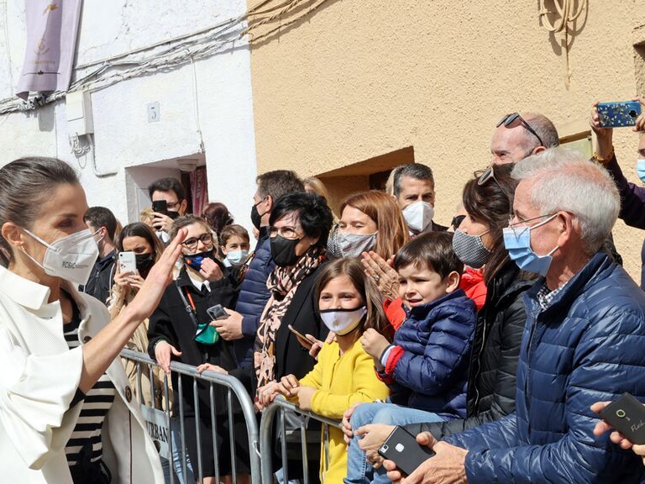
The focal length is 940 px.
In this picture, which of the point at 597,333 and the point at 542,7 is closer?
the point at 597,333

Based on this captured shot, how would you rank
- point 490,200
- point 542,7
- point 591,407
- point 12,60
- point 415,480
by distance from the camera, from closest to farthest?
point 591,407 → point 415,480 → point 490,200 → point 542,7 → point 12,60

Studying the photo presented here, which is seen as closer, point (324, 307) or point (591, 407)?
point (591, 407)

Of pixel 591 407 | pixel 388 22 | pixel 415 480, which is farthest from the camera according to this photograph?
pixel 388 22

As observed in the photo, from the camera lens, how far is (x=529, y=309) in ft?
9.72

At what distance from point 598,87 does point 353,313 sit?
115 inches

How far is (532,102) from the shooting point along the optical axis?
22.0 ft

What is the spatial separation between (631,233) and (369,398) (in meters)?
2.86

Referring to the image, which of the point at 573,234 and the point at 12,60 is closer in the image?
the point at 573,234

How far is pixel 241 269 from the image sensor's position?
241 inches

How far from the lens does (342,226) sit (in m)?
4.92

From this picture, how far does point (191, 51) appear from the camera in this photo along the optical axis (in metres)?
10.3

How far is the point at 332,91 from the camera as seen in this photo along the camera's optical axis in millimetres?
8743

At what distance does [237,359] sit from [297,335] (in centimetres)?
113

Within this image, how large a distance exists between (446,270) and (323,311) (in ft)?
2.20

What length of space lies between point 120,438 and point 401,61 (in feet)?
18.3

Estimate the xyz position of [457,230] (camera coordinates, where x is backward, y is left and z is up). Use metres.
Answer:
(-3.92, -0.56, 0.05)

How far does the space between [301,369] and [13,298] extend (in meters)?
2.13

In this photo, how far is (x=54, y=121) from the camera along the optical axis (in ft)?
40.1

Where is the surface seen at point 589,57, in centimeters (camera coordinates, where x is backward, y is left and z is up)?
(-630, -177, 122)

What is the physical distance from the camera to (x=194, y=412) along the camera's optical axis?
5.43 m

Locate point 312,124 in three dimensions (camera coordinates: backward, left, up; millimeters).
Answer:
(-9010, 93, 1122)

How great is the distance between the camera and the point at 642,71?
19.7ft
